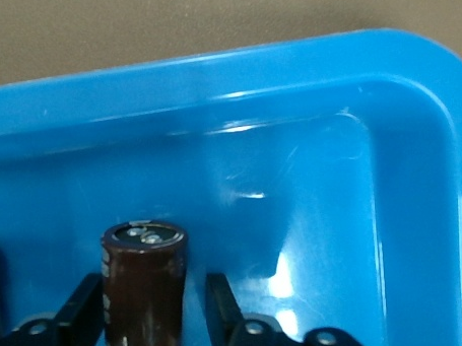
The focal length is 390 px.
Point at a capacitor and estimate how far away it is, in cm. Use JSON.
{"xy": [144, 252], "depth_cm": 11.7}
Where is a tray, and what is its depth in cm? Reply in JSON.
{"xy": [325, 167], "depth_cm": 14.7}
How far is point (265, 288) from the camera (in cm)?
15.5
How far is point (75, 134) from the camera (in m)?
0.13
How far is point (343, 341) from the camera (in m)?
0.11
